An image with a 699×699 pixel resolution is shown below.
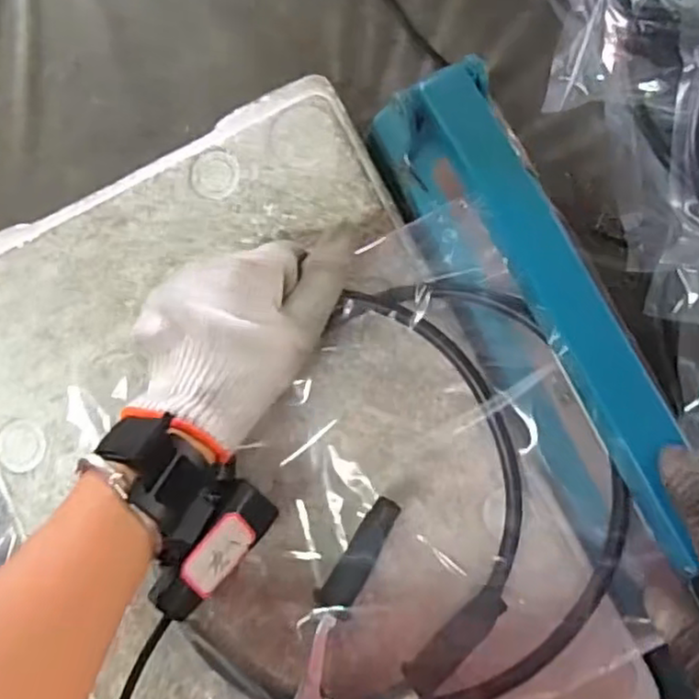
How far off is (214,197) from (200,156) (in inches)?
1.13

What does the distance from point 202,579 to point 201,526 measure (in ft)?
0.08

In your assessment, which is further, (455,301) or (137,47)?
(137,47)

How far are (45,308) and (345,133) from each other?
0.21 m

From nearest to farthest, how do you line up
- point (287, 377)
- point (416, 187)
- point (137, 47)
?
point (287, 377), point (416, 187), point (137, 47)

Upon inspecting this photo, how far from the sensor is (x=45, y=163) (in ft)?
1.56

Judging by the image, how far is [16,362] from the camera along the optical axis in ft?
1.33

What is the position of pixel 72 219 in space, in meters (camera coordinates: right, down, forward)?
(-0.172, -0.082, 0.411)

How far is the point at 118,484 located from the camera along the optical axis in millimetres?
292

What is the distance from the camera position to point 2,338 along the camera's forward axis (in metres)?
0.41

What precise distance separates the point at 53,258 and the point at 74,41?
7.54 inches

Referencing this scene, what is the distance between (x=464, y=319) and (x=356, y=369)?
69 millimetres

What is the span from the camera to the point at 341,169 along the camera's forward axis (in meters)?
0.40

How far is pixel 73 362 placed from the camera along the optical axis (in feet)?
1.32

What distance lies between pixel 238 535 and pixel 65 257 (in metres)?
0.20

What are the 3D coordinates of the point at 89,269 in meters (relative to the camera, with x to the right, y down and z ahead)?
(-0.158, -0.050, 0.405)

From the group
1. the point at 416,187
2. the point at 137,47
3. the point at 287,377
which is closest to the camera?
the point at 287,377

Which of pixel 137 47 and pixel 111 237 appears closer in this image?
pixel 111 237

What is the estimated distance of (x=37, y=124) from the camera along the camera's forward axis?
0.48 m

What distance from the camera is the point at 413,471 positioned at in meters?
0.38

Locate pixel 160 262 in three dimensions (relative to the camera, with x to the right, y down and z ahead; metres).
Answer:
(-0.115, -0.054, 0.404)

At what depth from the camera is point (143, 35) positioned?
47.9 cm

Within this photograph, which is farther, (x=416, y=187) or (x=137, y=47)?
(x=137, y=47)
